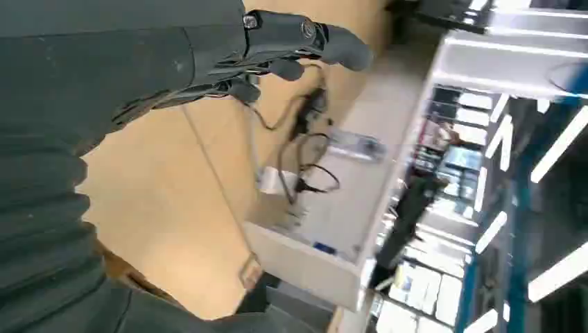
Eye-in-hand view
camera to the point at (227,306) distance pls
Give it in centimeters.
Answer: Roughly 61.8 cm
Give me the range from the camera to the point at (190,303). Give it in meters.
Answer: Roughly 0.492 m
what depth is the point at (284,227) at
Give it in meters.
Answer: Roughly 0.719 m
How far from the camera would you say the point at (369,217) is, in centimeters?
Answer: Roughly 71.0 cm
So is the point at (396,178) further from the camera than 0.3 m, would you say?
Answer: Yes
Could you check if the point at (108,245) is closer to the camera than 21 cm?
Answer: No
